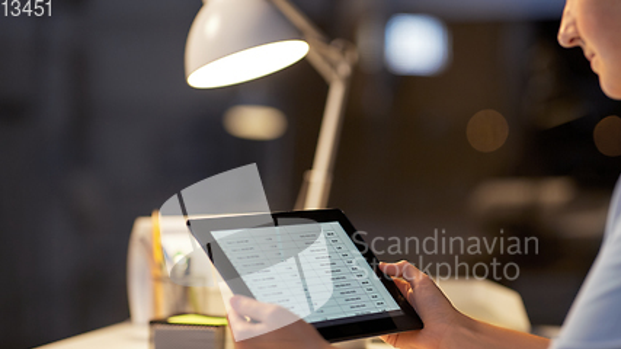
- What is the distance between the camera and the tablet computer? Answer in a sentence.
- I'd say 952 mm.
- How long is the tablet computer physically? Answer in a sentence.
- I make the tablet computer about 265 mm.
